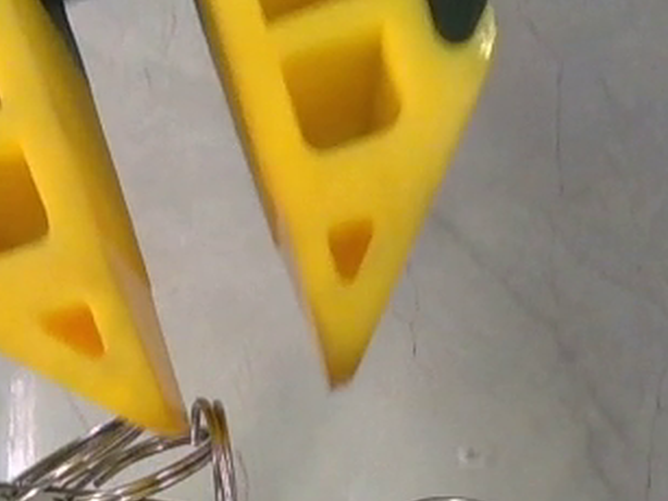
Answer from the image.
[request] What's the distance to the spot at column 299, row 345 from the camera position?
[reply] around 28.9 cm
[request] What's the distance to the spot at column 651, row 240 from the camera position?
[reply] around 30.7 cm
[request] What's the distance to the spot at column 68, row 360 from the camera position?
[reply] around 8.2 cm
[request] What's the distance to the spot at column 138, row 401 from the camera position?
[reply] around 8.4 cm
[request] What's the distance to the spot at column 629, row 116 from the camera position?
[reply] around 33.4 cm
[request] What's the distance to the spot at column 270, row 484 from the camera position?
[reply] around 26.6 cm
